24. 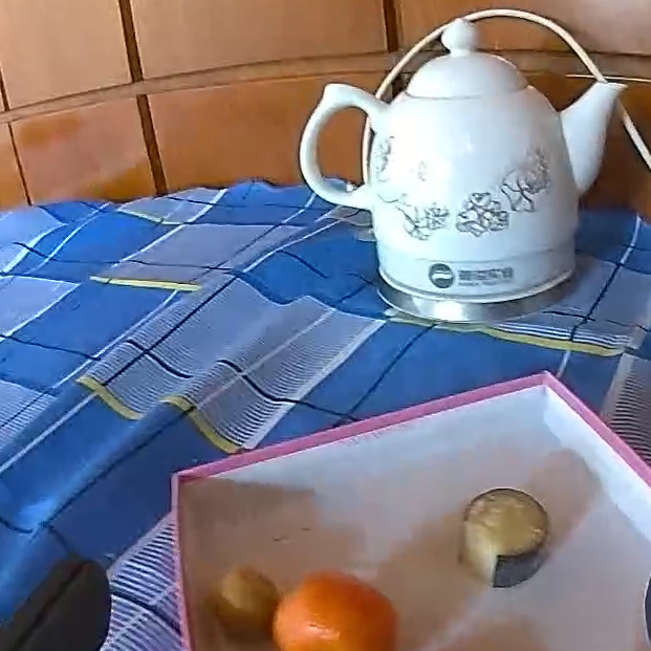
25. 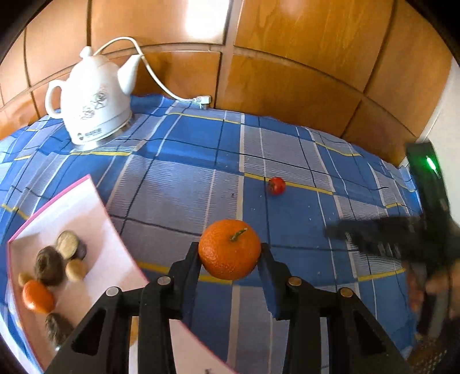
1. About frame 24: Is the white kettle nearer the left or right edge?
right
